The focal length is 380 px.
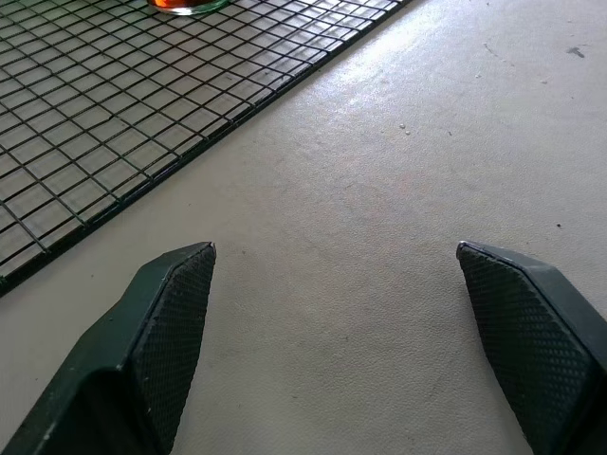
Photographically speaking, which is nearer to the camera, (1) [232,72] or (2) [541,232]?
(2) [541,232]

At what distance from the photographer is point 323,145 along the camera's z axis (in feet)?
0.449

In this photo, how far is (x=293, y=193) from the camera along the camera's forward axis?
0.405ft

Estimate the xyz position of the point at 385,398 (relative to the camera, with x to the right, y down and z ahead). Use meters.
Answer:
(0.019, 0.039, 0.085)

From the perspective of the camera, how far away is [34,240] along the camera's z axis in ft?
0.364

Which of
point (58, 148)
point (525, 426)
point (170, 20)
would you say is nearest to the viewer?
point (525, 426)

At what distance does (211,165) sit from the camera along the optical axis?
131 mm

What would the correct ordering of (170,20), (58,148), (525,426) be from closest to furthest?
(525,426)
(58,148)
(170,20)

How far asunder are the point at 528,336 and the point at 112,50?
201 millimetres

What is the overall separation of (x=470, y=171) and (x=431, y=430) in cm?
8.6

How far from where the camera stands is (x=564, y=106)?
0.147m

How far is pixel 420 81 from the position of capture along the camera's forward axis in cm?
15.8

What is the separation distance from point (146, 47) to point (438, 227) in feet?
0.518

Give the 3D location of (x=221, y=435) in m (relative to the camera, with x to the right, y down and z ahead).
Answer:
(-0.018, 0.045, 0.081)

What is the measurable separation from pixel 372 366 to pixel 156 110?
0.408 feet

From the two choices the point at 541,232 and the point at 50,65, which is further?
the point at 50,65

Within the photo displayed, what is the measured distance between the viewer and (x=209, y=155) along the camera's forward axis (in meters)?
0.133

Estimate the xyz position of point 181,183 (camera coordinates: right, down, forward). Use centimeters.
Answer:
(-4.1, -1.6, 12.6)

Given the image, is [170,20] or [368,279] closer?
[368,279]

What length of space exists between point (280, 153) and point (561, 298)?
0.315 ft

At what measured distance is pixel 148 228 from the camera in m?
0.115

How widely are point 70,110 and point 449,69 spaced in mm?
161

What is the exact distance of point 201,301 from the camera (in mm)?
93
